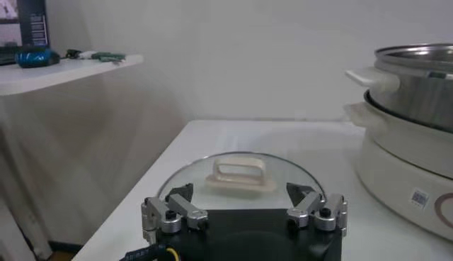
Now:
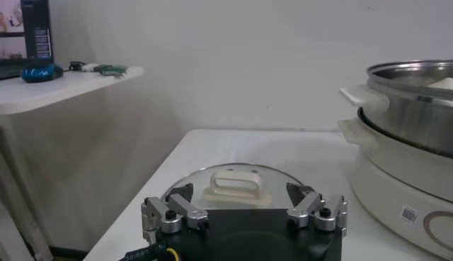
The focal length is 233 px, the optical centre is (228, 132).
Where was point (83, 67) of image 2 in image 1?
[80, 55]
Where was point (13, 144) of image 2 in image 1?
[10, 137]
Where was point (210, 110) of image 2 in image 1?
[211, 101]
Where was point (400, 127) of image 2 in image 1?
[411, 107]
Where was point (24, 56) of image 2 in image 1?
[19, 44]
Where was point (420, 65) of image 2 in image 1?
[428, 49]
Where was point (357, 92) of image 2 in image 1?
[365, 73]
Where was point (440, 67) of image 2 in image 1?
[449, 51]
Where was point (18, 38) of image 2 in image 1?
[13, 25]
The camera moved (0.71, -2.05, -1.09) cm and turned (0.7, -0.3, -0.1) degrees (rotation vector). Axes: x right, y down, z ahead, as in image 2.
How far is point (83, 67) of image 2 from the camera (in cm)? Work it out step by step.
Same point in image 1: (80, 55)
Lens distortion: small
With the camera's turn undone = (80, 55) rotated by (-0.7, 0.3, 0.1) degrees = (82, 58)
Disparity in y = 58 - 67 = -9 px, too small to triangulate
Depth ~ 57.9 cm
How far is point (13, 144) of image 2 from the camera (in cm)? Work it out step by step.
Same point in image 1: (10, 137)
Lens distortion: small
With the camera's turn undone = (10, 137) rotated by (-0.7, 0.3, 0.1) degrees = (12, 139)
Disparity in y = 139 - 144 = -5 px, too small to triangulate
Depth ~ 93.0 cm
